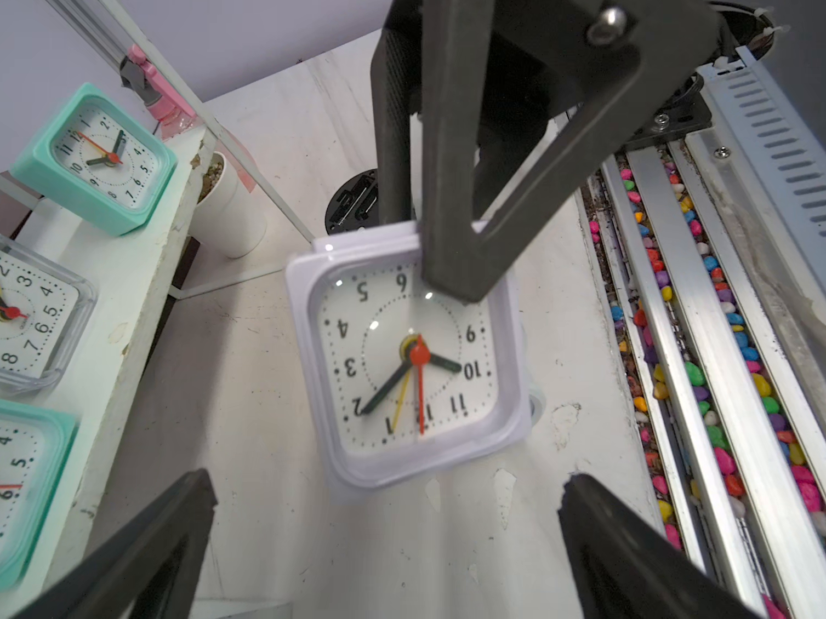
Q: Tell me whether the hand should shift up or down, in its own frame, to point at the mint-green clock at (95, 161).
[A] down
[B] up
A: [B] up
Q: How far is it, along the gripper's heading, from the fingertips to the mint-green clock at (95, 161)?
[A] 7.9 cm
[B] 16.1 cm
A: [B] 16.1 cm
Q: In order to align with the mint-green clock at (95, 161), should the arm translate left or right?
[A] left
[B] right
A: [A] left
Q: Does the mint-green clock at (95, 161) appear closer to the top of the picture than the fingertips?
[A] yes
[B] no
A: [A] yes
